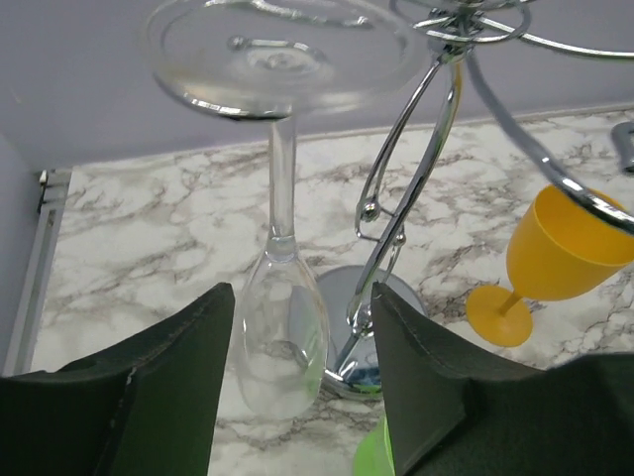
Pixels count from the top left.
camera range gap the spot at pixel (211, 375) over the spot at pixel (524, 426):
71 millimeters.
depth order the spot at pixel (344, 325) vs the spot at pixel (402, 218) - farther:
The spot at pixel (344, 325).
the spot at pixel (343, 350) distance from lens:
382 millimeters.
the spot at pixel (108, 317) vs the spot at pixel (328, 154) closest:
The spot at pixel (108, 317).
